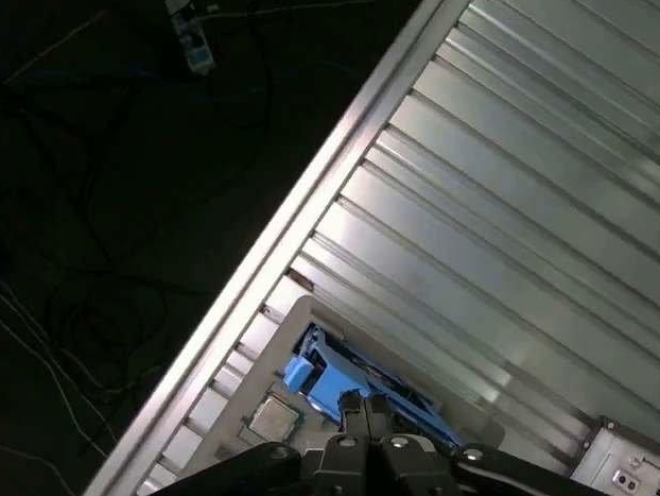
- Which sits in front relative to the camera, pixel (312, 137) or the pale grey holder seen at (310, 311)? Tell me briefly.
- It looks like the pale grey holder seen at (310, 311) is nearer.
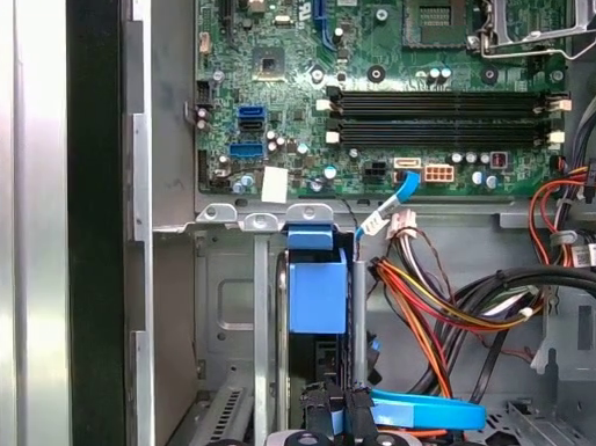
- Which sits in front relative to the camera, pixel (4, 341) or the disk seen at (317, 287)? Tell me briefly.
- It looks like the disk seen at (317, 287) is nearer.
